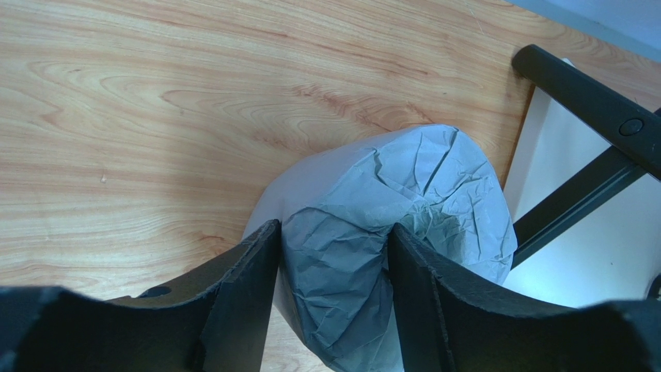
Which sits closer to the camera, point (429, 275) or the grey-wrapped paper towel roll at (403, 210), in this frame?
Point (429, 275) is nearer the lens.
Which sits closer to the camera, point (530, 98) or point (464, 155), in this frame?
Point (464, 155) is nearer the lens.
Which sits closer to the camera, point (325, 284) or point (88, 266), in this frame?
Point (325, 284) is nearer the lens.
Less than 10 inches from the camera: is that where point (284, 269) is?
yes
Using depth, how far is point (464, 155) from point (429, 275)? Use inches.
Roughly 2.9 inches.
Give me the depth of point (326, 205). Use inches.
Roughly 4.5 inches.
